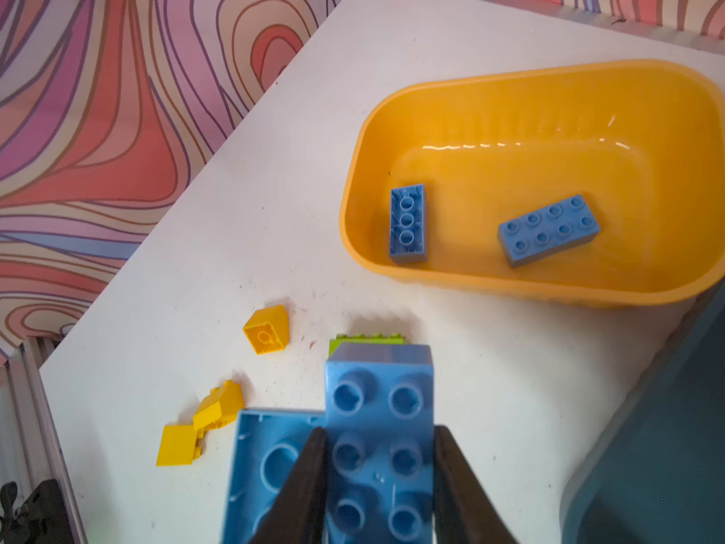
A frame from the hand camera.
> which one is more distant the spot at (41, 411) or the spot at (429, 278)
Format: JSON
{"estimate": "spot at (41, 411)"}
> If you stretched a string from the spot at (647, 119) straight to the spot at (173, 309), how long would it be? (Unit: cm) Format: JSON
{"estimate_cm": 49.4}
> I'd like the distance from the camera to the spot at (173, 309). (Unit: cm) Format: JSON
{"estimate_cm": 37.8}
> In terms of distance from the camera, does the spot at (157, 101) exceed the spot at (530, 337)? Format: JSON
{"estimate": true}
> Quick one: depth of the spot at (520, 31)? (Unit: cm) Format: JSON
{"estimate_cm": 32.5}
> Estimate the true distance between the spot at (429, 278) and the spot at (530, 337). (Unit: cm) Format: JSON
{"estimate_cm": 9.9}
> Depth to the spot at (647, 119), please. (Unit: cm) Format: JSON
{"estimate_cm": 22.1}
